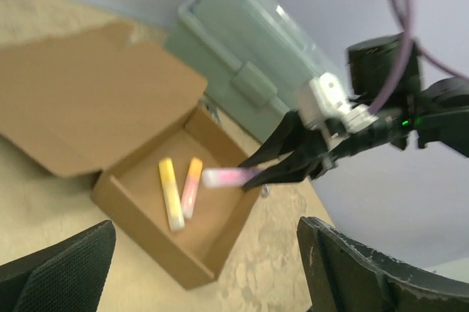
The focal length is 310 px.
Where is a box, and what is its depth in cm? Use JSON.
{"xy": [88, 98], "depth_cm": 44.5}
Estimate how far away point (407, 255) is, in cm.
75.0
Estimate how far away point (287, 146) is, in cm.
35.9
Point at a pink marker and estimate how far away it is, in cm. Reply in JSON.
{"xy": [223, 177], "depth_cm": 37.2}
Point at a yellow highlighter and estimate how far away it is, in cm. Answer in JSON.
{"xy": [166, 170], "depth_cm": 48.7}
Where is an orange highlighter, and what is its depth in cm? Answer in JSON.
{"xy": [194, 173], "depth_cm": 52.3}
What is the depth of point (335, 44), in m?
0.813
